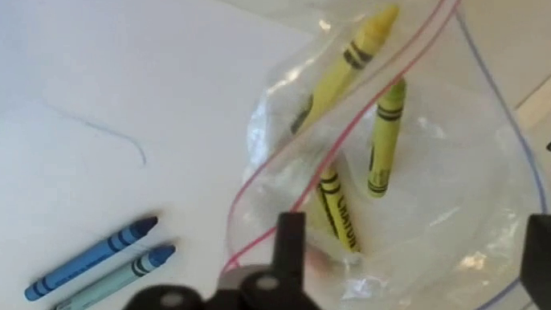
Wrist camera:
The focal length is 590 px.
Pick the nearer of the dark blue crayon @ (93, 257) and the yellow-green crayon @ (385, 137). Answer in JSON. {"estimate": "yellow-green crayon"}
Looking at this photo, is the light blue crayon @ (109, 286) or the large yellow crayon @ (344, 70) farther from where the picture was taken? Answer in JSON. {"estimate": "light blue crayon"}
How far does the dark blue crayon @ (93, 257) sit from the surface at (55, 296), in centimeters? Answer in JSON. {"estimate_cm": 5}
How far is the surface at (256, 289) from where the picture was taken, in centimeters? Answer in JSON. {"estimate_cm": 12}
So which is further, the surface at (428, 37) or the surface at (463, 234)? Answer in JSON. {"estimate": "surface at (463, 234)"}
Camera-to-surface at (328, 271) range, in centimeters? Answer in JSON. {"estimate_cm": 28}
